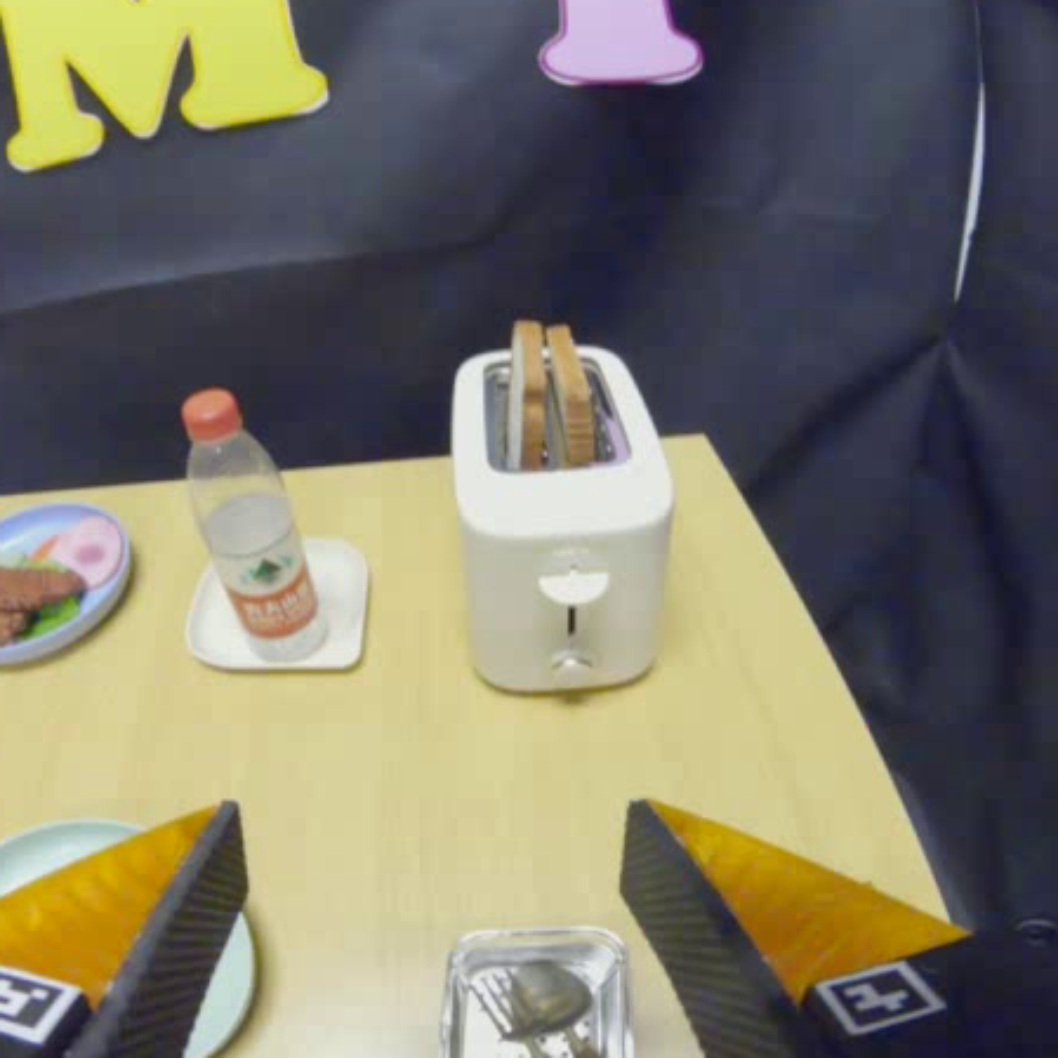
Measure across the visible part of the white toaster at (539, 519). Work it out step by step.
Actual span ≈ 11.2 cm
Opposite edges: (462, 526), (669, 509)
Apparent span = √((669 − 462)² + (526 − 509)²) = 208 px
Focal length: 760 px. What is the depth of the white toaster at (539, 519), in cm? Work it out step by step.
Distance from the camera = focal length × actual span ÷ apparent span = 760 × 11.2 ÷ 208 = 40.9 cm
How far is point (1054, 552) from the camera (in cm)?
59.3
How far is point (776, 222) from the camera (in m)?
0.71
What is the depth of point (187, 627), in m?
0.56
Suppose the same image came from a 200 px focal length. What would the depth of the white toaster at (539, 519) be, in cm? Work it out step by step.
Distance from the camera = focal length × actual span ÷ apparent span = 200 × 11.2 ÷ 208 = 10.8 cm
